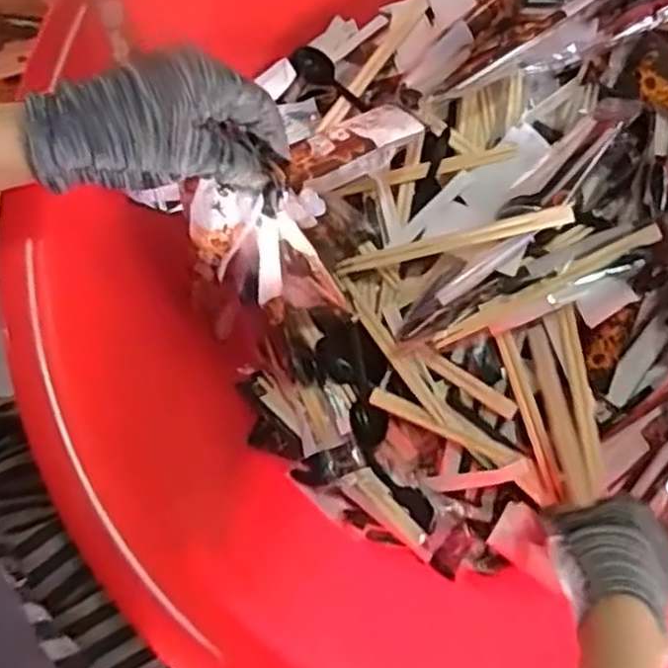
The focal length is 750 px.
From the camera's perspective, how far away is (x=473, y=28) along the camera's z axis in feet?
1.969

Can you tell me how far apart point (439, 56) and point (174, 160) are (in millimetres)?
286

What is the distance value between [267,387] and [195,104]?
0.306 meters

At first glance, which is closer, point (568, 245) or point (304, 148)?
point (304, 148)

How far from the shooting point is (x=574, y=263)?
0.559 metres

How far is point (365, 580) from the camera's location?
1.905ft

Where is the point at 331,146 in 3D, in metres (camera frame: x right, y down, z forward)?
(-0.001, -0.125, 0.493)

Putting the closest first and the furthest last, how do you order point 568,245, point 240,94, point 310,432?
point 240,94
point 568,245
point 310,432

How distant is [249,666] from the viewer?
1.451 feet

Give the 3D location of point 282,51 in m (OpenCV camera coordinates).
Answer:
(-0.045, -0.247, 0.648)

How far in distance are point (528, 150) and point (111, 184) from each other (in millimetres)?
332

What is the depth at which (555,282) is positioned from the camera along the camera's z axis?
56.1cm

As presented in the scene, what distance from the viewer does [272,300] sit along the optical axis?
52.2 cm

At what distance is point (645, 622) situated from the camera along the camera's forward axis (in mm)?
363

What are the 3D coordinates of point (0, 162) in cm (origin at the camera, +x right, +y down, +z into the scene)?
(-15.8, -8.3, 37.4)

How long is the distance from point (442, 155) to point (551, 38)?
0.135m

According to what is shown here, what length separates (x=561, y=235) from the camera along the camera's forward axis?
1.888ft

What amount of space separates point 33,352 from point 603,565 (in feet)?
1.097

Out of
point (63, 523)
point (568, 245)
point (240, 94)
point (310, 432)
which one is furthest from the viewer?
point (310, 432)

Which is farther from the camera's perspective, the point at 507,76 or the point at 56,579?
the point at 507,76

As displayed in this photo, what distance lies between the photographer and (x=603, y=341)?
1.940ft

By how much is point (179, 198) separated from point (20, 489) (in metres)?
0.195

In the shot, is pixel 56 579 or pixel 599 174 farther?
pixel 599 174
